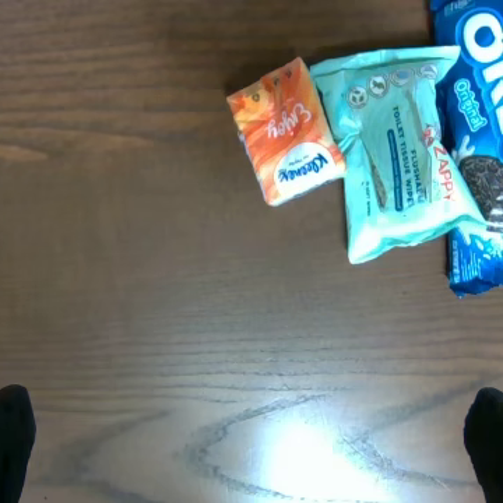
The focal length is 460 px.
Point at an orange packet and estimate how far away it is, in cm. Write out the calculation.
Pixel: (294, 152)
Edge pixels: (262, 77), (308, 189)
Apparent size = √((308 - 262)² + (189 - 77)²) = 121 px
Physical size ≈ 7.4 cm
Depth = focal length × physical size / apparent size = 460 × 7.4 / 121 = 28.1 cm
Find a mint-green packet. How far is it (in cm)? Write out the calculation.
Pixel: (408, 200)
Edge pixels: (382, 50), (422, 242)
Apparent size = √((422 - 382)² + (242 - 50)²) = 196 px
Physical size ≈ 11.7 cm
Depth = focal length × physical size / apparent size = 460 × 11.7 / 196 = 27.5 cm
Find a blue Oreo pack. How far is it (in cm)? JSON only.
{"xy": [499, 249], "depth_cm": 26.5}
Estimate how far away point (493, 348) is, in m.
0.297
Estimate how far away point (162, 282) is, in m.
0.310
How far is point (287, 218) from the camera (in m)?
0.304
